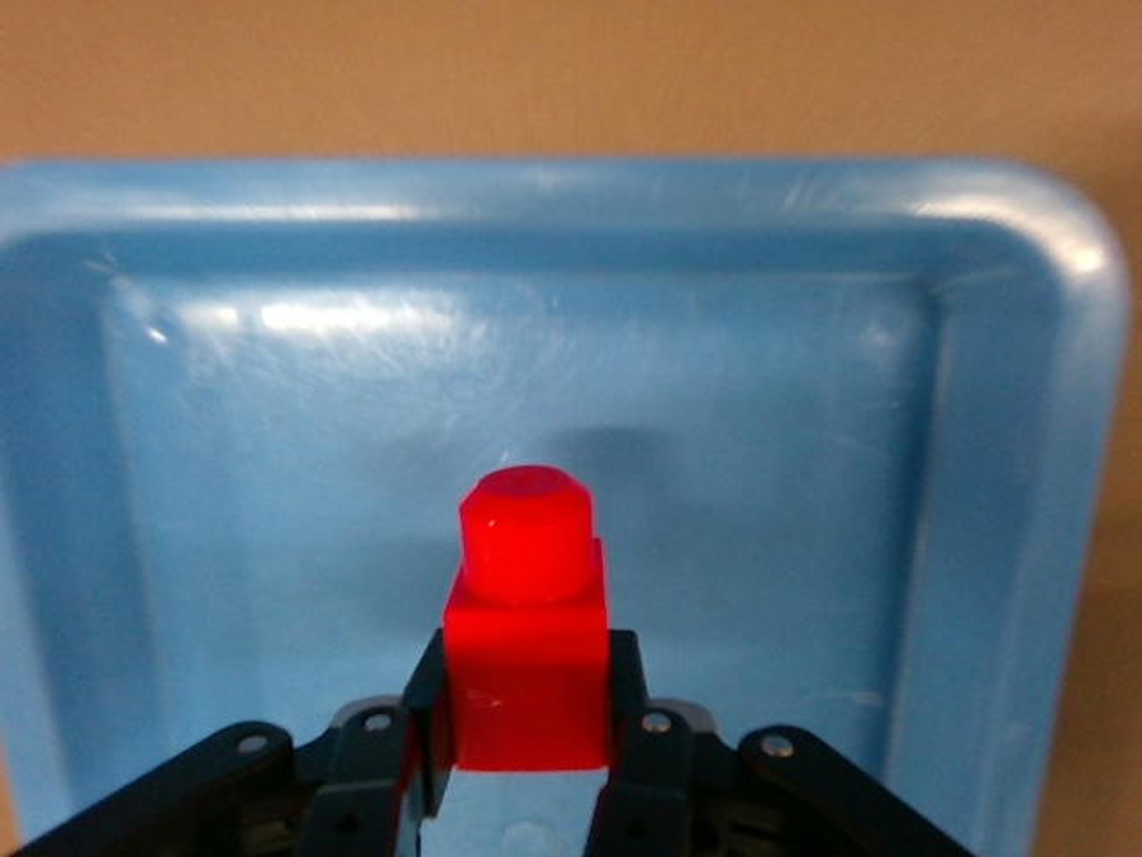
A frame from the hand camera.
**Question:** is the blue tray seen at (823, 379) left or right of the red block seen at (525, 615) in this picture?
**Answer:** right

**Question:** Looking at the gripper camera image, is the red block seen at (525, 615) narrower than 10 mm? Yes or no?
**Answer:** No

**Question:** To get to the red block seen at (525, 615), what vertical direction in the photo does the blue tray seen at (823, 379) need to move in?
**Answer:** down

